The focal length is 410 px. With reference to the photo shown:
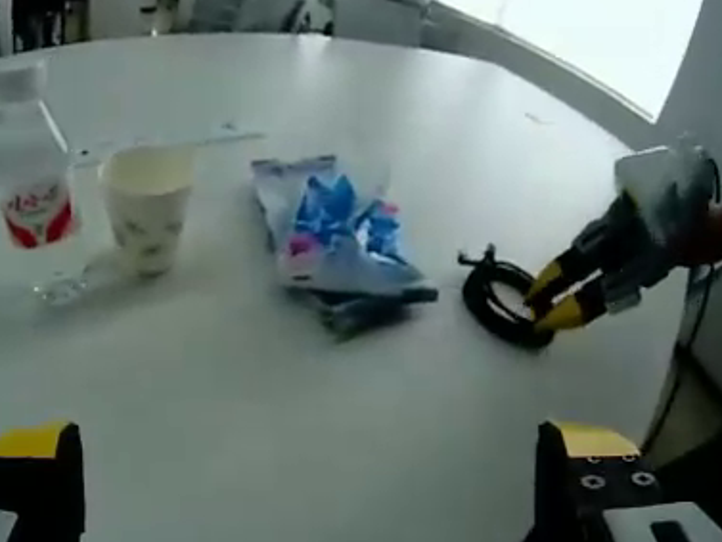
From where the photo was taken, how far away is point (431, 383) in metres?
0.291

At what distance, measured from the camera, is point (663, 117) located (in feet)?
5.329

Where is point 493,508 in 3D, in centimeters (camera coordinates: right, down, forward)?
(9.1, 16.1, 23.0)

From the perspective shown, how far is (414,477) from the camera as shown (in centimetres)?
23.8

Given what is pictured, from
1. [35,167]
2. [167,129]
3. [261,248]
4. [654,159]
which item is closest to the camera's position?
[35,167]

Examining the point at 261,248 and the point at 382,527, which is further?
the point at 261,248

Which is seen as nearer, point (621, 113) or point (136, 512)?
point (136, 512)

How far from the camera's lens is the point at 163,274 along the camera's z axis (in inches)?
11.79

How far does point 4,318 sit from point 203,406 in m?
0.180

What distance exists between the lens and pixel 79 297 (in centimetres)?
26.1

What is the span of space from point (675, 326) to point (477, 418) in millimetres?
351

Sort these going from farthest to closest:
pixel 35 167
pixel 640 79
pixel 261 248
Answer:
pixel 640 79 > pixel 261 248 > pixel 35 167

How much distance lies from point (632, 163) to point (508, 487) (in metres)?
0.256

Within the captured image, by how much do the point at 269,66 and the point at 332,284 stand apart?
0.544 metres

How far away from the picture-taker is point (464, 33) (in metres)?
2.419

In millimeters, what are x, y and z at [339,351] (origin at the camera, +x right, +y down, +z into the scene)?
(-15, 59, 293)

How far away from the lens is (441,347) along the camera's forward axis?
317mm

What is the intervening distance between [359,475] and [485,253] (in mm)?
252

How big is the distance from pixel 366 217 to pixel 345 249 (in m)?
0.075

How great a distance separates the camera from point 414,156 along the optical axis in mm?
525

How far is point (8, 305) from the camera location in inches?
9.15

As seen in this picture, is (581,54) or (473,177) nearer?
(473,177)

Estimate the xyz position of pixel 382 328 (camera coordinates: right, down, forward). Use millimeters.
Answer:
(17, 45, 317)
